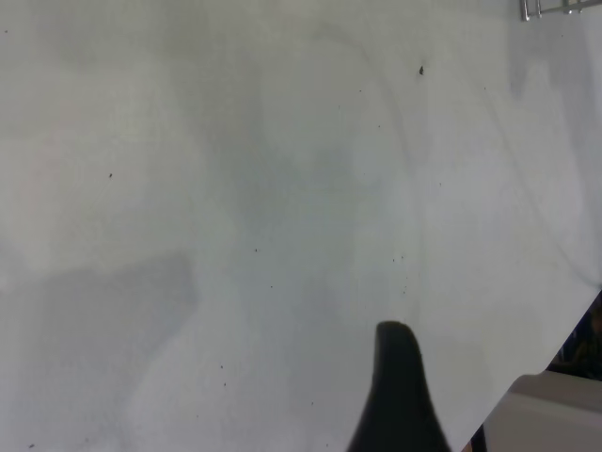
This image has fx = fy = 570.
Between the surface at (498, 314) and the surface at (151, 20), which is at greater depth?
The surface at (498, 314).
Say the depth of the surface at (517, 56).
40.0cm.
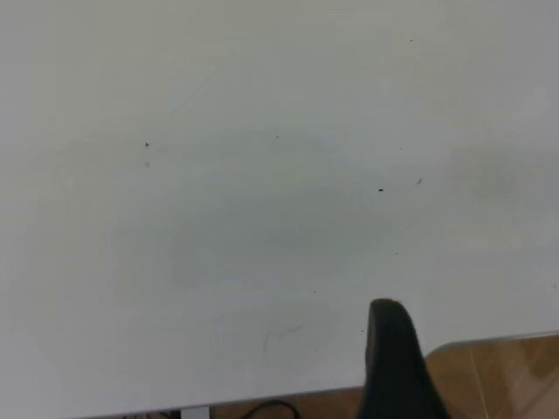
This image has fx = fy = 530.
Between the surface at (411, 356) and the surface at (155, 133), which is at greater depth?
The surface at (155, 133).
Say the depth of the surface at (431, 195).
45.8cm.
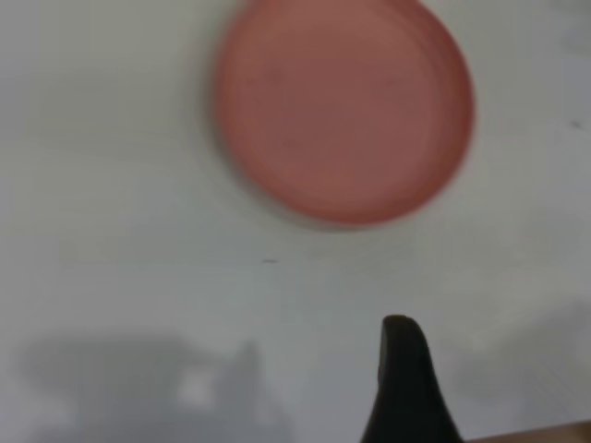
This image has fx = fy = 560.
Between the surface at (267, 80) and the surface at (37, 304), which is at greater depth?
The surface at (267, 80).
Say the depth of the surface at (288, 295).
38.5cm.
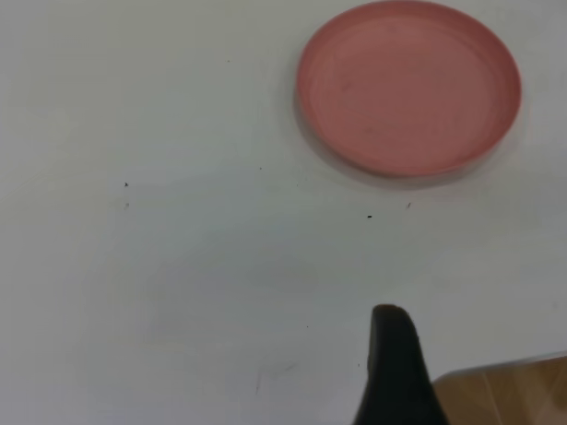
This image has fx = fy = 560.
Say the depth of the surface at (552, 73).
53.0cm.
